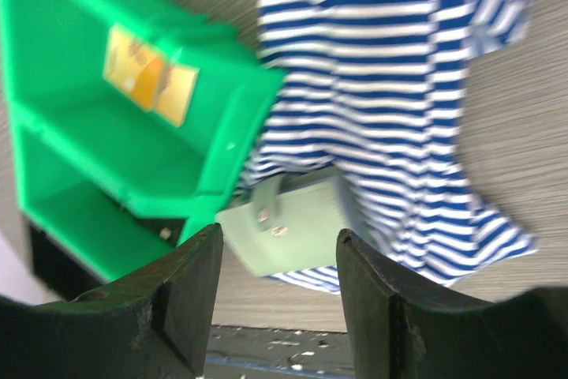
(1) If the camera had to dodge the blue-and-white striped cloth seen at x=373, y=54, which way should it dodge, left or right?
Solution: left
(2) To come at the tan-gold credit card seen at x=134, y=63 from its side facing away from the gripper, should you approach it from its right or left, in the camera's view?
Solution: left
